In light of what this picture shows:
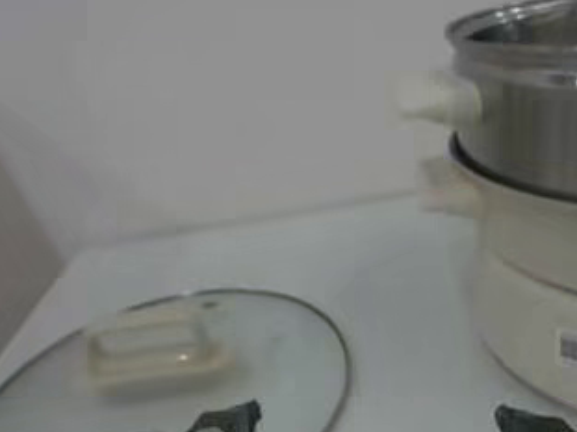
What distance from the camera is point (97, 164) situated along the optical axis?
0.737 m

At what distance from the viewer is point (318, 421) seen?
39.7 cm

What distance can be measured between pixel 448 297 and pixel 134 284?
324 millimetres

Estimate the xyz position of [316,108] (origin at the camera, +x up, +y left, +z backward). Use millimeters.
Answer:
(119, -33, -694)

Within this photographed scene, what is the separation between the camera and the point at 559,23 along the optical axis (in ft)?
1.480

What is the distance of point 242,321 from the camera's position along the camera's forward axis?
0.527 metres

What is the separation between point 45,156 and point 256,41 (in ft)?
0.915

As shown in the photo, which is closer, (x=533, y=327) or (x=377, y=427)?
(x=533, y=327)

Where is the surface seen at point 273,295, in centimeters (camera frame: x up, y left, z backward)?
(-7.3, 1.2, -55.8)

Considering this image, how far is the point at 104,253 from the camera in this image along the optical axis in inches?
28.92

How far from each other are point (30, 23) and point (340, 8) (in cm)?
32.3

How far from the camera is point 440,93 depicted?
13.38 inches

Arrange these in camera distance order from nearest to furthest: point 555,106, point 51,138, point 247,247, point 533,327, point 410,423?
point 555,106 → point 533,327 → point 410,423 → point 247,247 → point 51,138

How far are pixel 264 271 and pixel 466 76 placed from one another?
0.331 m

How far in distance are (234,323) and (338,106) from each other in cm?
28.8

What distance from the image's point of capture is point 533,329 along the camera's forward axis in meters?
0.349

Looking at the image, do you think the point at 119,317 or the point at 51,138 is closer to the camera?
the point at 119,317

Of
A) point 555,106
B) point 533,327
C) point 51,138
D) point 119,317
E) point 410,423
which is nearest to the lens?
point 555,106

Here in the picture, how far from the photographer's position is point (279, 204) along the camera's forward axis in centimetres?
73.9

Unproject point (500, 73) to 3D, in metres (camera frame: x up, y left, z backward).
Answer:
(0.072, -0.107, -0.304)

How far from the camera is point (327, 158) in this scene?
71.6 cm

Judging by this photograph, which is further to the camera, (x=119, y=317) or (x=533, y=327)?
(x=119, y=317)

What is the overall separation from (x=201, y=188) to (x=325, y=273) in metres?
0.224
